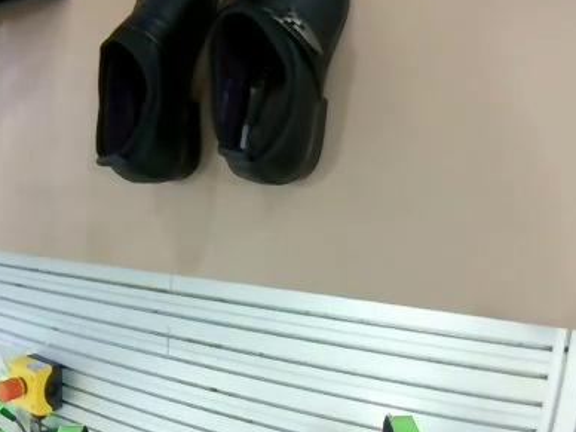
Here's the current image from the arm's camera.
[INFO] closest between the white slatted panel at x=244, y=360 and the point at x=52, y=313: The white slatted panel at x=244, y=360
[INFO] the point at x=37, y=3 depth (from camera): 60.9 cm
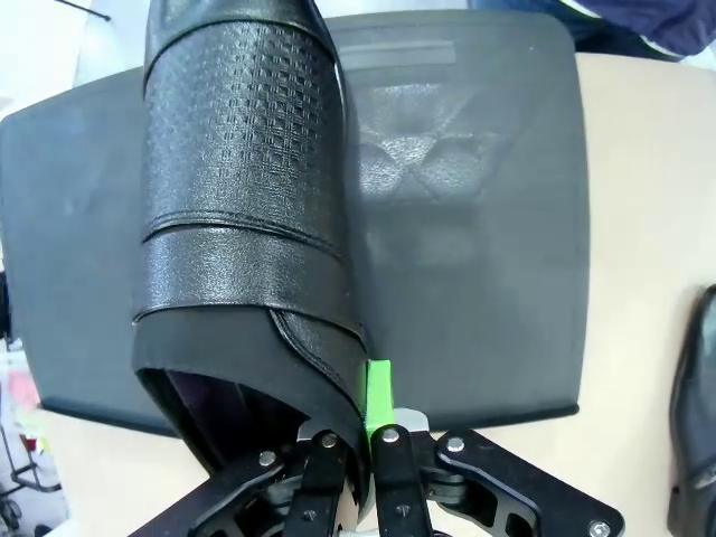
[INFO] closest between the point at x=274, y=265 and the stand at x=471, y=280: The point at x=274, y=265
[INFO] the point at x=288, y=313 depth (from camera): 10.2 cm
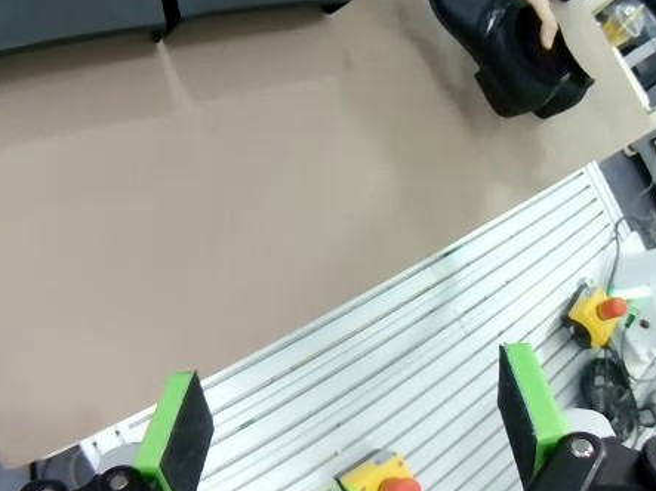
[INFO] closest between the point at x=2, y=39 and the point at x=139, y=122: The point at x=2, y=39
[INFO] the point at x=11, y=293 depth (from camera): 41.0 cm
